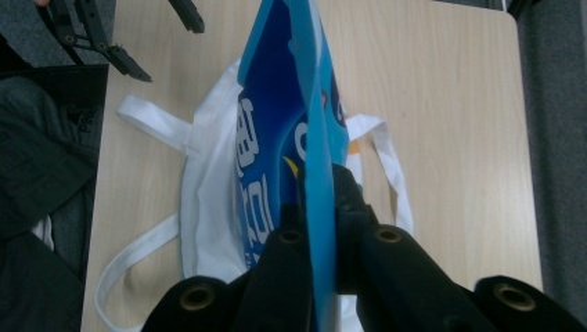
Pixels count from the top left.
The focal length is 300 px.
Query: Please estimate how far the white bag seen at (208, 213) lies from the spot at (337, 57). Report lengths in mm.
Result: 274 millimeters
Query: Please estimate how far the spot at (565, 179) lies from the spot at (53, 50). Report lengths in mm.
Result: 1808 millimeters
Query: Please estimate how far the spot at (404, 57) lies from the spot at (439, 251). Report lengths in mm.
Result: 280 millimeters
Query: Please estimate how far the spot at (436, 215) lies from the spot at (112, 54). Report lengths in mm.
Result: 422 millimeters
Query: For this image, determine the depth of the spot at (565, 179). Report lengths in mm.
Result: 1111 millimeters
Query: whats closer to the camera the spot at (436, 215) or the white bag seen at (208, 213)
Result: The white bag seen at (208, 213)
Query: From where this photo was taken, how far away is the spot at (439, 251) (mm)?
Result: 410 millimeters
